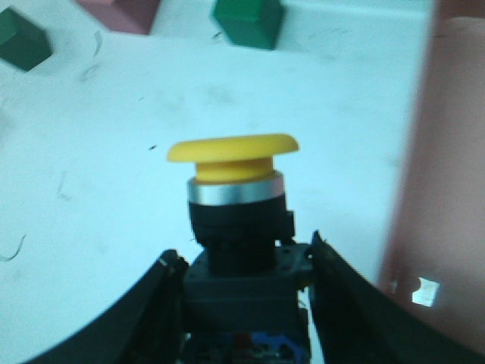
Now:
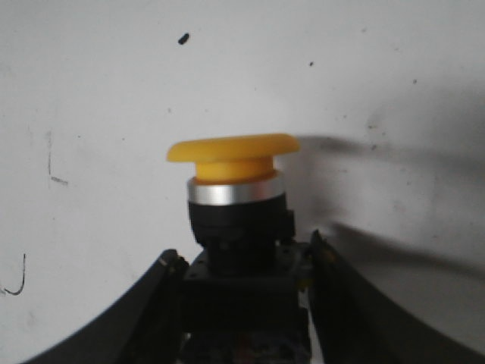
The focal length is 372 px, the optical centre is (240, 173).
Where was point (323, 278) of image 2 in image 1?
on the gripper
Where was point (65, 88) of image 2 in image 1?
[84, 149]
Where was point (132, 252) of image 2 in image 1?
[103, 234]
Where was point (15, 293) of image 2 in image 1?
[8, 258]
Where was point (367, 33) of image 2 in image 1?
hidden
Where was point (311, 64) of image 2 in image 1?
hidden
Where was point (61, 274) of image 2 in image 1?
[51, 246]
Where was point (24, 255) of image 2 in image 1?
[24, 235]
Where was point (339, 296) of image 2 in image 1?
on the gripper
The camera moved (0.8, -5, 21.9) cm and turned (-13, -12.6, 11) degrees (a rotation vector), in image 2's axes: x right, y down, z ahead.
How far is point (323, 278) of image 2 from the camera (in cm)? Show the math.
Match in image 1: it moves with the camera, so can't triangulate
Depth by eye ≈ 9.1 cm
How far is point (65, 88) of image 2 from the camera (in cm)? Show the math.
Match in image 1: (84, 149)
Lens distortion: small
With the camera's turn undone = (84, 149) rotated by (13, 12.6, -11) degrees = (160, 88)
Disparity in x = 160 − 65 = 95 px
Pixels from centre = 160 − 240 = -80 px
Depth = (focal length × move right − pixels from centre × move ahead) ÷ disparity = (372 × 0.8 − (-80) × 21.9) ÷ 95 = (297.6 − (-1752)) ÷ 95 = 2049.6 ÷ 95 = 21.6 cm
